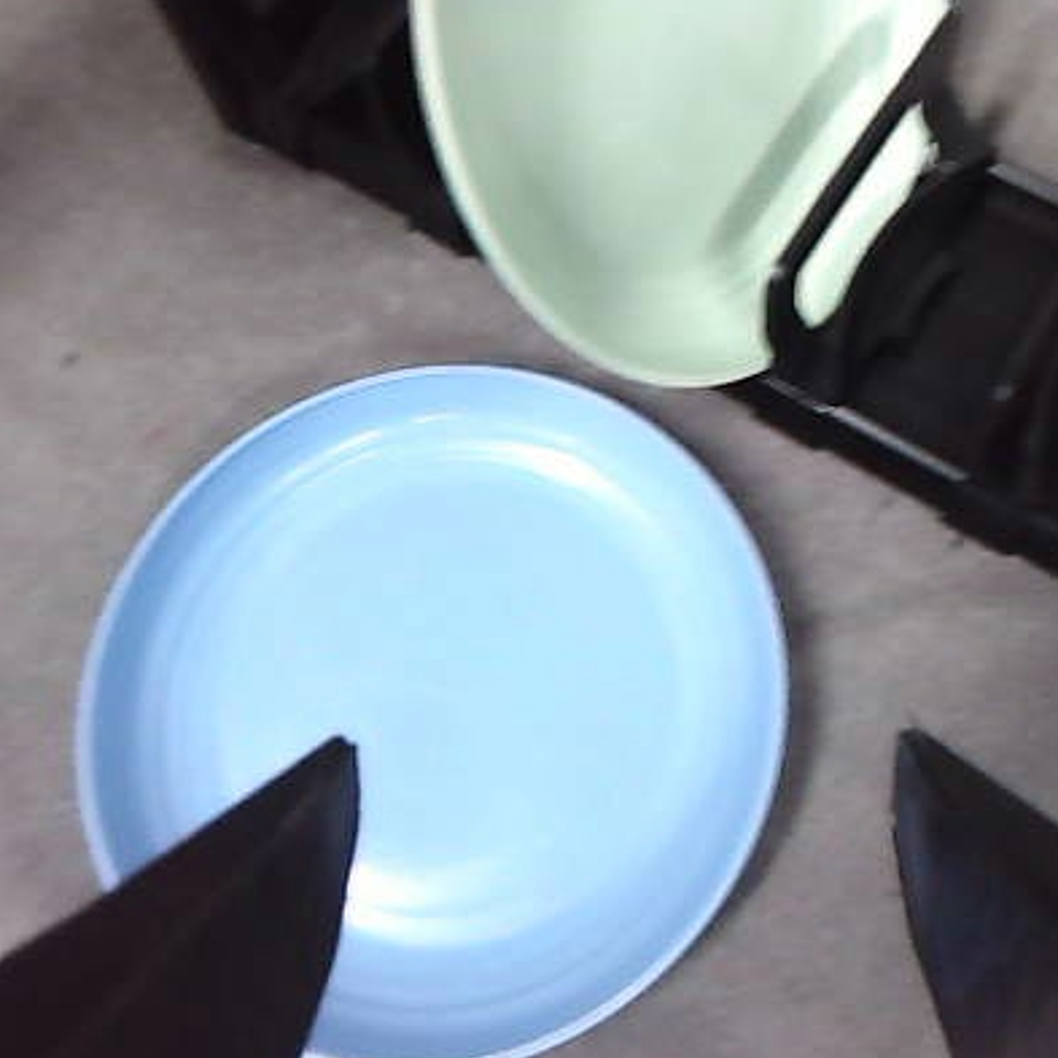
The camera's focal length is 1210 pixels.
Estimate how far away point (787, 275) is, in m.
0.334
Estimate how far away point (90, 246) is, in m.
0.432
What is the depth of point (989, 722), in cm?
35.8
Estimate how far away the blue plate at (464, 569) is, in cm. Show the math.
Actual span ≈ 19.9 cm
Edge pixels: (188, 482), (697, 936)
Span in pixels = √((697 - 188)² + (936 - 482)²) = 682 px
Distance from the camera = focal length · actual span / span in pixels = 1210 · 19.9 / 682 = 35.3 cm
